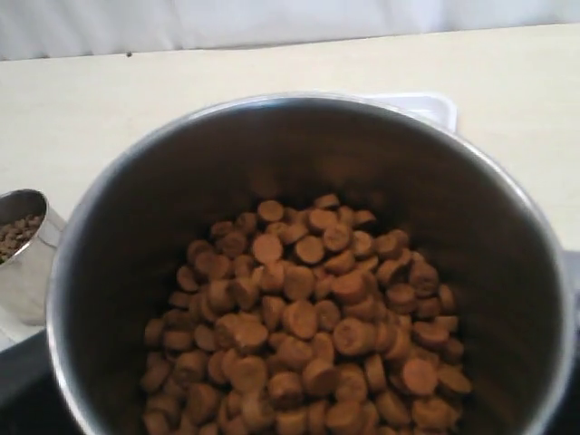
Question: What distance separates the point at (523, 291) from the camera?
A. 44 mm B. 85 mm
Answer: B.

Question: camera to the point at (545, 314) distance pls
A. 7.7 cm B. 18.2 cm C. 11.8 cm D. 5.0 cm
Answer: A.

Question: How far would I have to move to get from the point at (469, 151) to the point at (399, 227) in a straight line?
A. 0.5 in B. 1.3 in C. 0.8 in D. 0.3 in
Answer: B.

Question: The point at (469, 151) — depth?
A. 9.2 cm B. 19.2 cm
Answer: A.

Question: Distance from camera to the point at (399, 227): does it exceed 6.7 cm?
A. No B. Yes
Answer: B.

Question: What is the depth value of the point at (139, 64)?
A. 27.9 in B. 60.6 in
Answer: A.

